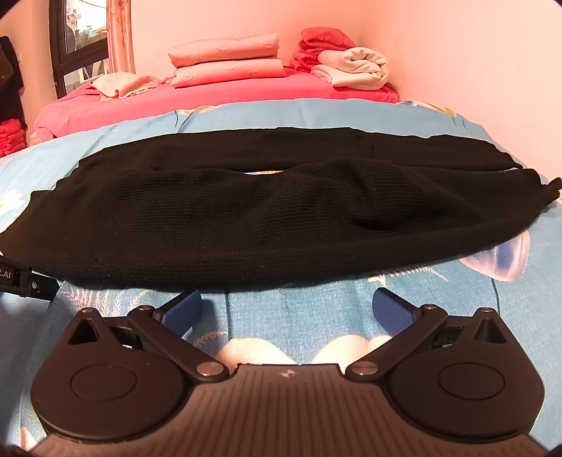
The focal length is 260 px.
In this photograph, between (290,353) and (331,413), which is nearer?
(331,413)

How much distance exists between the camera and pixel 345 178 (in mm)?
206

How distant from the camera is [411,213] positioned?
186mm

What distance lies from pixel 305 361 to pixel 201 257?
85 mm

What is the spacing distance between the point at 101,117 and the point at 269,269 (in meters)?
1.22

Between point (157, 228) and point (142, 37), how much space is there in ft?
6.07

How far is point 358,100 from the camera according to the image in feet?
1.87

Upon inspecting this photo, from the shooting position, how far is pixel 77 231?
7.65 inches

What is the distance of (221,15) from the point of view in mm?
1213

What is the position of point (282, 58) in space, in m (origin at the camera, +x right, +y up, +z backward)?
(-0.015, 1.058, -1.395)

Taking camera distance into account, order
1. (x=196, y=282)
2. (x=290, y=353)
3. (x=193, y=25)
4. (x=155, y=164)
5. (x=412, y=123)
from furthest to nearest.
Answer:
1. (x=193, y=25)
2. (x=412, y=123)
3. (x=155, y=164)
4. (x=196, y=282)
5. (x=290, y=353)

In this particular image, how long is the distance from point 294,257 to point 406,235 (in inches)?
3.20

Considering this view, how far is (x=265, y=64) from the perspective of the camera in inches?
40.33

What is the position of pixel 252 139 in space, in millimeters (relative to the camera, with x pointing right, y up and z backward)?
(-44, 120, -343)

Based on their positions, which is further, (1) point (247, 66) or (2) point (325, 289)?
(1) point (247, 66)

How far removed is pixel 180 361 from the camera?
6.2 cm

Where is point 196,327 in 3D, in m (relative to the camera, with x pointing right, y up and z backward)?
(-0.051, -0.057, -0.138)

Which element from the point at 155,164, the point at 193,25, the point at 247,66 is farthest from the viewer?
the point at 193,25

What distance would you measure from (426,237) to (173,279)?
173 millimetres

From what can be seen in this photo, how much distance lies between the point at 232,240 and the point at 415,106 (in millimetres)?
613

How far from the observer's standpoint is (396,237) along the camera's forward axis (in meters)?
0.17

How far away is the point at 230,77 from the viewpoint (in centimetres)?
100.5

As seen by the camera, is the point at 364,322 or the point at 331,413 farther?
the point at 364,322
